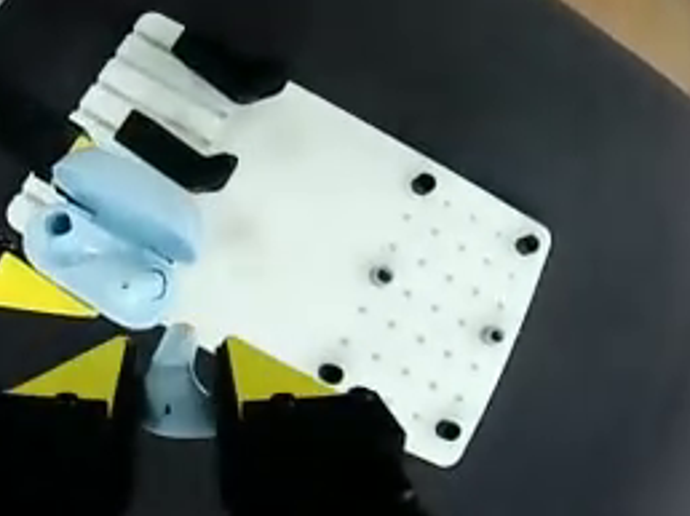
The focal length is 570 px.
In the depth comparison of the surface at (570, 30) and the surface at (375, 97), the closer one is the surface at (375, 97).
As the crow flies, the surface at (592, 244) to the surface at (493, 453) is 15.1 centimeters.
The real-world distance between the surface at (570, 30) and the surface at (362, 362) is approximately 29.6 centimeters.
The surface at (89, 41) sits 30.3 centimeters from the camera.
